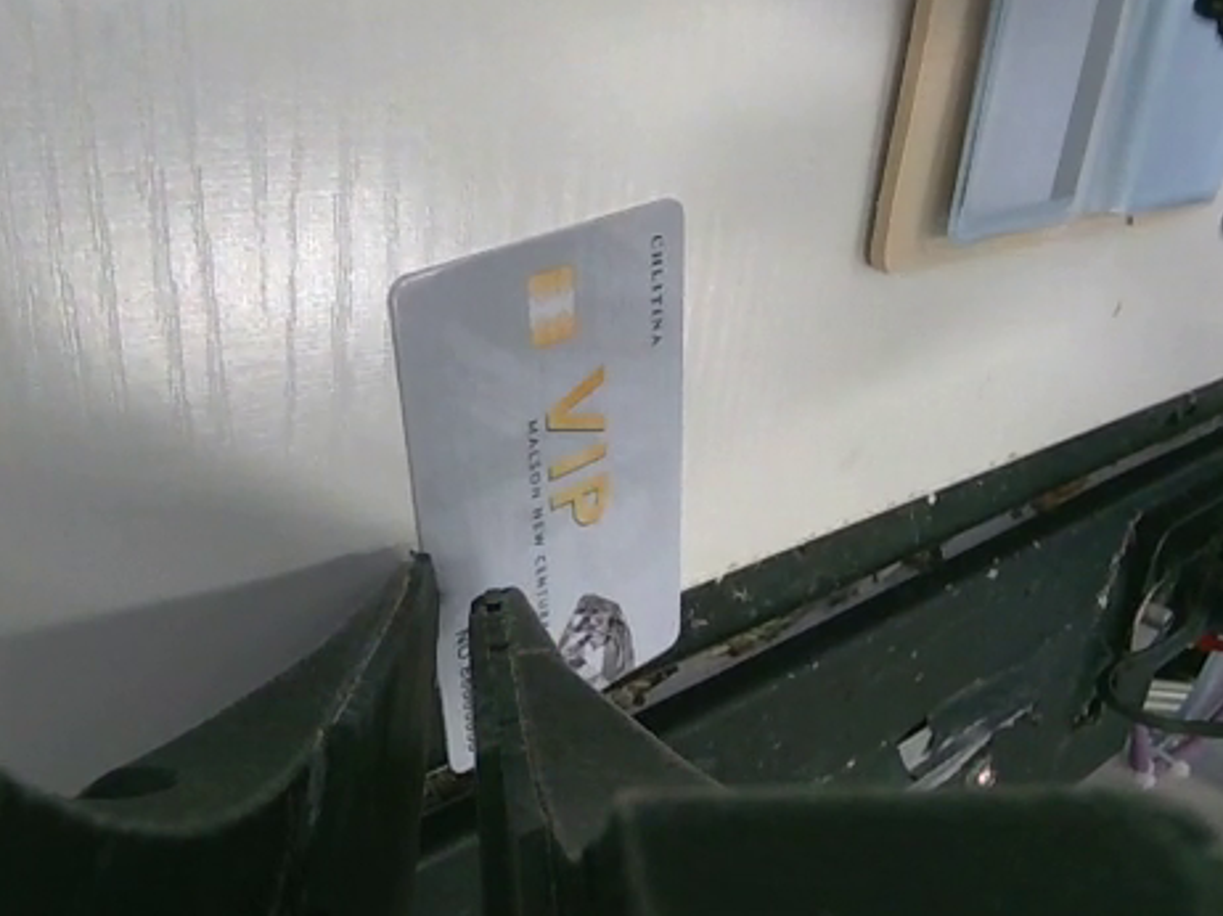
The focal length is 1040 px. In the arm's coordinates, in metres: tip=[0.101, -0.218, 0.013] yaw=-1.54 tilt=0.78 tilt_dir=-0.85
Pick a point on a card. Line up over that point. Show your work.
Card: pixel (538, 348)
Going straight down, the gripper lands at: (438, 608)
Gap right in the image ≈ 0.021 m
Gap up in the image ≈ 0.033 m
Image right, in the arm's axes = (cos(yaw), sin(yaw)) = (cos(-1.54), sin(-1.54)) = (0.031, -1.000)
Image up, in the arm's axes = (-sin(yaw), cos(yaw)) = (1.000, 0.031)
Move = gap right × image right + gap up × image up = 0.021 × (0.031, -1.000) + 0.033 × (1.000, 0.031) = (0.034, -0.020) m
Goal = tip + move = (0.101, -0.218) + (0.034, -0.020) = (0.135, -0.238) m
Distance to move = √(0.034² + (-0.020)²) = 0.039 m
Lined up before moving (within 0.02 m)? 0.039 ≥ 0.02, so no
